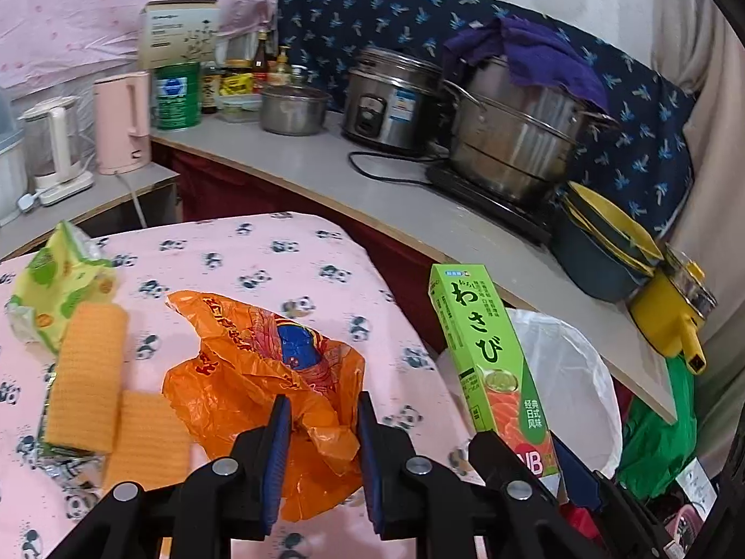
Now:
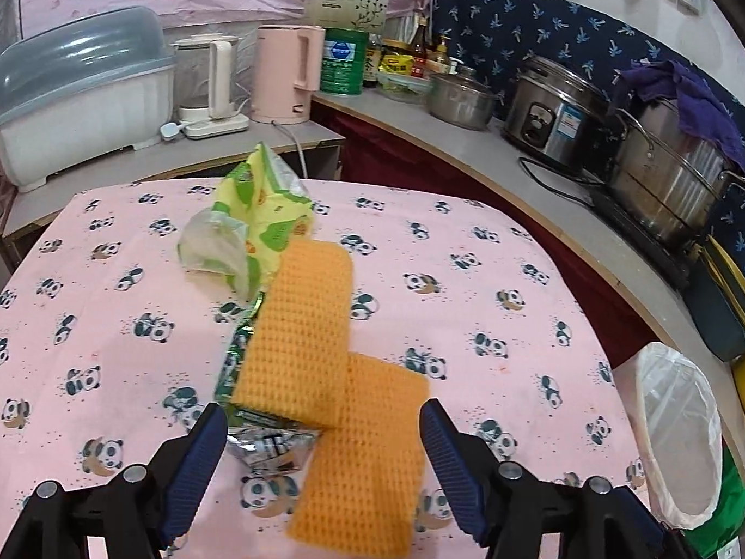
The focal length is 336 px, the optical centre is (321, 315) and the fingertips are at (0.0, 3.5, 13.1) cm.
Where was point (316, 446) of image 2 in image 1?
[105, 468]
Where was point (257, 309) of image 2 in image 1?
[56, 369]
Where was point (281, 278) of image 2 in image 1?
[66, 342]
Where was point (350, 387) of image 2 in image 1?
[126, 419]
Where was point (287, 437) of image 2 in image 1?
[77, 463]
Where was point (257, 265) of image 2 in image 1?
[49, 335]
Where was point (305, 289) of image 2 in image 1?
[83, 347]
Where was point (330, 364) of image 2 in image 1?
[101, 404]
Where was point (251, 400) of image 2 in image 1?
[52, 439]
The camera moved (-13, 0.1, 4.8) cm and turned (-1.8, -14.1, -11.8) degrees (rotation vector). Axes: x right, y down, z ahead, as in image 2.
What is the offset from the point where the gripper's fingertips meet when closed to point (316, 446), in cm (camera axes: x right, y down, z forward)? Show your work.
Same point in image 1: (105, 468)
Lens distortion: too large to triangulate
Depth by eye ~ 19.0 cm
Right of the camera ~ -0.3 cm
Down from the camera ~ 7.8 cm
From the fingertips = (right, down, depth) - fingertips = (-0.3, 7.8, 19.0) - (0.0, 3.5, 13.1) = (-0.3, 4.3, 5.9) cm
Would the fingertips close on that exact spot? no
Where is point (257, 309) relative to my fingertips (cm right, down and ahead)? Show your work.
Same point in image 1: (56, 369)
Lens distortion: too large to triangulate
Depth by eye ~ 22.6 cm
Right of the camera = (x - centre x) * depth / focal length = (257 - 321) * 22.6 / 336 = -4.3 cm
Down from the camera = (y - centre y) * depth / focal length = (309 - 315) * 22.6 / 336 = -0.4 cm
From the fingertips = (right, down, depth) - fingertips = (-4.3, -0.4, 22.6) - (0.0, 3.5, 13.1) = (-4.3, -3.9, 9.5) cm
Would the fingertips close on that exact spot? no
